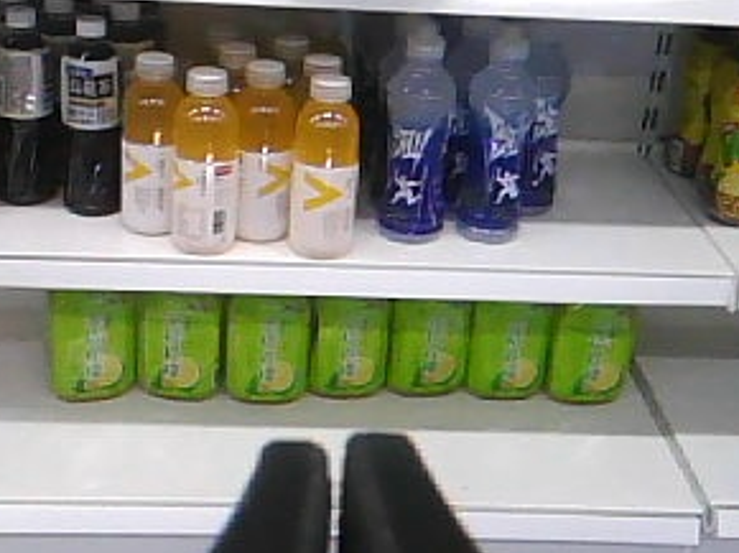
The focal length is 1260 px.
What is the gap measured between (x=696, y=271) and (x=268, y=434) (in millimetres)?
505

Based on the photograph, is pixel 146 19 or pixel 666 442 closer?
pixel 146 19

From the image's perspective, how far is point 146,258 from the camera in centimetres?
125.4

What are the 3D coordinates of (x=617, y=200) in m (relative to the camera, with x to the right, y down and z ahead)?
(0.290, -0.089, 1.478)

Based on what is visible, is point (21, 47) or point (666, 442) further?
point (666, 442)

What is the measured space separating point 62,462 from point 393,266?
42.0 centimetres

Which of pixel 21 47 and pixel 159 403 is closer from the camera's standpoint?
pixel 21 47

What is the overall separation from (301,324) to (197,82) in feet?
1.210

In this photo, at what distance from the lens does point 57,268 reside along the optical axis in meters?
1.243

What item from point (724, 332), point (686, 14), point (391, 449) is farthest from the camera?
point (724, 332)

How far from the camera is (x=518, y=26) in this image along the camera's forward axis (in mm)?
1285

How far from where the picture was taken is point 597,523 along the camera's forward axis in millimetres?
1373

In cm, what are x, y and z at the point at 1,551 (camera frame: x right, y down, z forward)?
(-38.7, 28.9, 133.4)

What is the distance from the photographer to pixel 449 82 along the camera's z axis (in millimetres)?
1271

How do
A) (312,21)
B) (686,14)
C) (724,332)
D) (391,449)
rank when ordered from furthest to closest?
1. (724,332)
2. (312,21)
3. (686,14)
4. (391,449)

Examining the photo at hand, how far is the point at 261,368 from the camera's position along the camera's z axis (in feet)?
4.829

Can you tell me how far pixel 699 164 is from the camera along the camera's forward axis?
5.018 feet

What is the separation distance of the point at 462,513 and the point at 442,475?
63 mm

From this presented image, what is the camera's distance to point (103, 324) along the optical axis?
4.647 ft

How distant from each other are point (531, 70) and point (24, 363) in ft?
2.287

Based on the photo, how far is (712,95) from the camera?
4.726 ft

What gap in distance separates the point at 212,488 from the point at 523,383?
41.1 centimetres

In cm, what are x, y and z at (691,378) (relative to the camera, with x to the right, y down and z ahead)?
(40.4, 12.8, 160.7)
